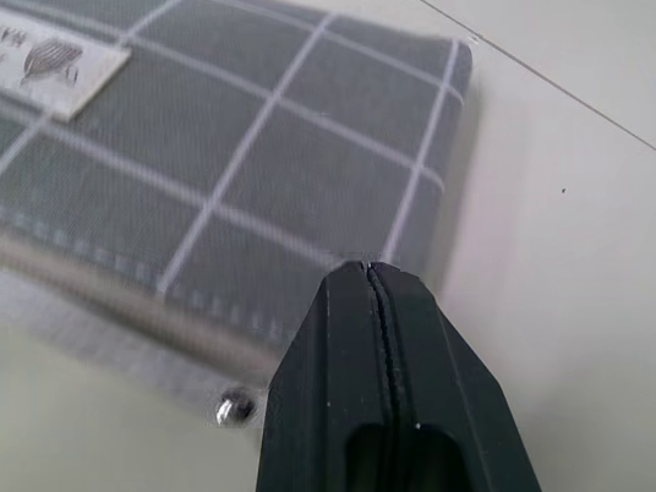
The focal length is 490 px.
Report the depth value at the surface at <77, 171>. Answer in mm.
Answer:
106 mm, roughly.
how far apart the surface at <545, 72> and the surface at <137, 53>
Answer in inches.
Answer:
Around 6 in.
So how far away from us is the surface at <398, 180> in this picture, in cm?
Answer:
13 cm.
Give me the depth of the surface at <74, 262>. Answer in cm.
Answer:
It's 10 cm away.
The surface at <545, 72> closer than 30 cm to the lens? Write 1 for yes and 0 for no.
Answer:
1
